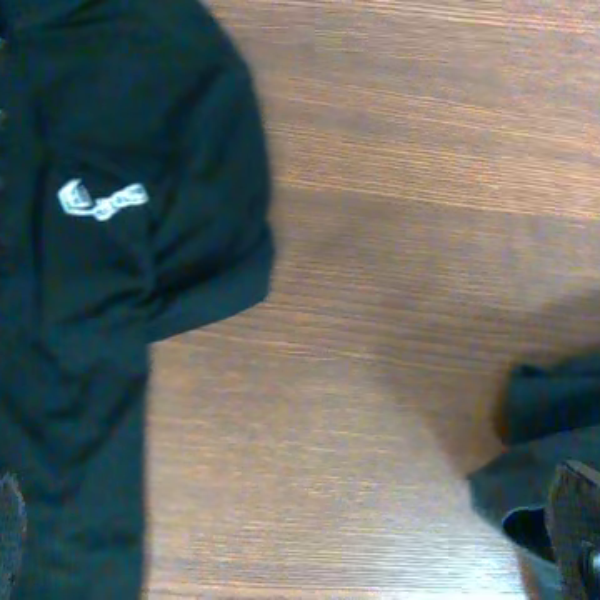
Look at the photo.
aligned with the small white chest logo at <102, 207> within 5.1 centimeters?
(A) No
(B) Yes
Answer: (A) No
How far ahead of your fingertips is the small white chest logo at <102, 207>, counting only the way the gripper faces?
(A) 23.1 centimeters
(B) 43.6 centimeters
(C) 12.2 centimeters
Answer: (A) 23.1 centimeters
